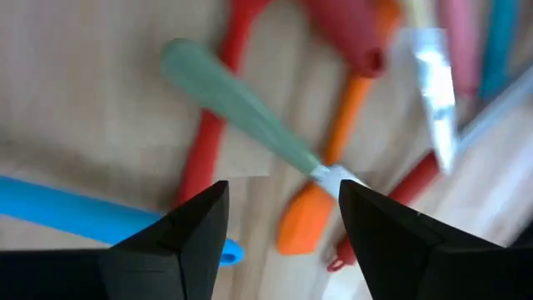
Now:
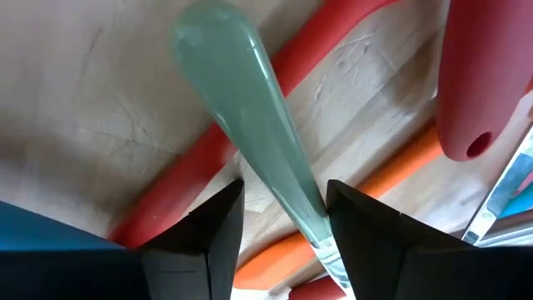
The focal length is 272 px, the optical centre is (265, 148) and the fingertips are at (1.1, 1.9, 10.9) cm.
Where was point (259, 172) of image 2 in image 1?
[256, 137]
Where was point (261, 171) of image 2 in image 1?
[258, 136]
